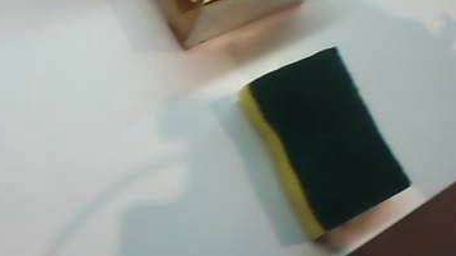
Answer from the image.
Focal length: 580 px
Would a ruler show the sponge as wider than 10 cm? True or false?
False.

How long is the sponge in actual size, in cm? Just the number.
10.0

